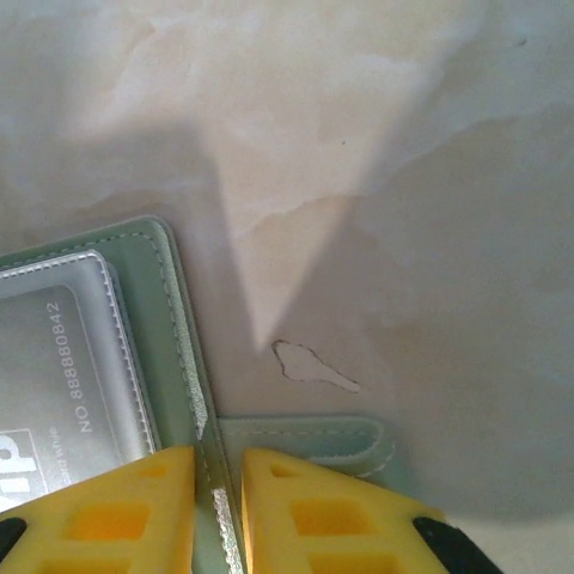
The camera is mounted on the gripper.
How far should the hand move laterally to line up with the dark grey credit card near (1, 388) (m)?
Left: 0.049 metres.
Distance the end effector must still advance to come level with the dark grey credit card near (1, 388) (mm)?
16 millimetres.
